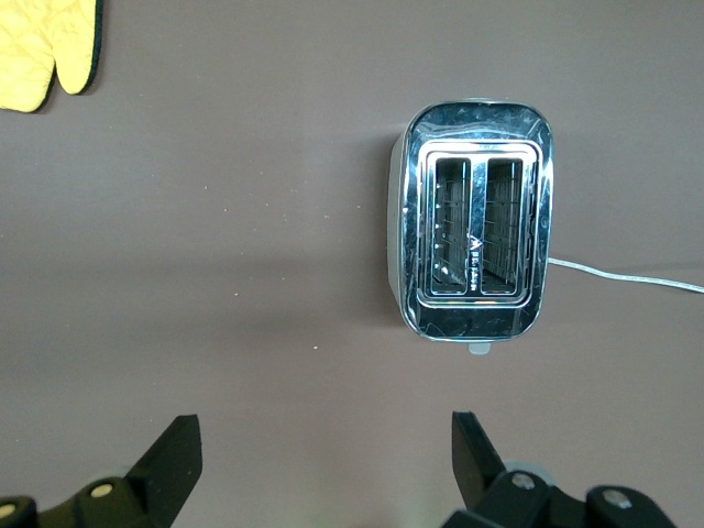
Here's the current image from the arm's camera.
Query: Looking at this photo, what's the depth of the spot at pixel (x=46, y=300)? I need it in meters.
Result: 0.626
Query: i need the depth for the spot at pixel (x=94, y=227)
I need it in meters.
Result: 0.611
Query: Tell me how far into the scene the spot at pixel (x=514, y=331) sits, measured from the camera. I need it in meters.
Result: 0.447
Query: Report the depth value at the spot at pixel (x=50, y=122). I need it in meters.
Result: 0.590
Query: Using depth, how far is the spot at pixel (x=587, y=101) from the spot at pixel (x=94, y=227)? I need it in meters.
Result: 0.720
